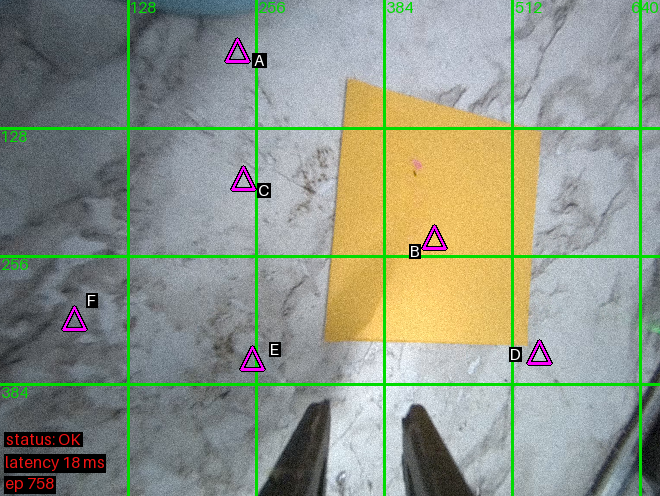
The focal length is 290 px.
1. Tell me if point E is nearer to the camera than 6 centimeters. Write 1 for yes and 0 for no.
0
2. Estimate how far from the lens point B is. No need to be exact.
Estimated at 14 centimeters.
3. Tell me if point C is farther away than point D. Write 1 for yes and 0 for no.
0
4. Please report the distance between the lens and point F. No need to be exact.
11 centimeters, roughly.
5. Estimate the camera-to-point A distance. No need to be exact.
12 centimeters from the camera.
